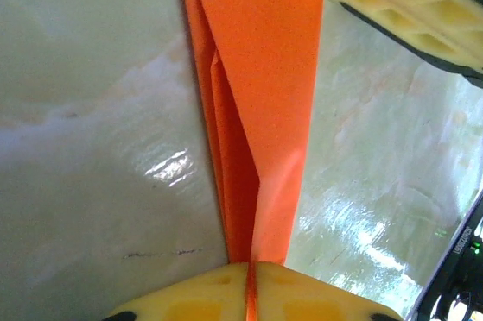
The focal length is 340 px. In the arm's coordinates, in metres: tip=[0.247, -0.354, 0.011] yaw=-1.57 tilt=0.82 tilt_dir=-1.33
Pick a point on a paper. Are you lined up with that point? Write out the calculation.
Paper: pixel (260, 74)
Going straight down, the gripper lands at: (251, 257)
Offset right in the image ≈ -0.001 m
Offset up in the image ≈ 0.051 m
Image right, in the arm's axes = (cos(yaw), sin(yaw)) = (cos(-1.57), sin(-1.57)) = (0.001, -1.000)
Image up, in the arm's axes = (-sin(yaw), cos(yaw)) = (1.000, 0.001)
Move = offset right · image right + offset up · image up = -0.001 · (0.001, -1.000) + 0.051 · (1.000, 0.001) = (0.051, 0.001) m
Target = tip + move = (0.247, -0.354) + (0.051, 0.001) = (0.298, -0.353) m
Distance to move = √(0.051² + 0.001²) = 0.051 m
Lined up (within 0.02 m)? 0.051 ≥ 0.02, so no
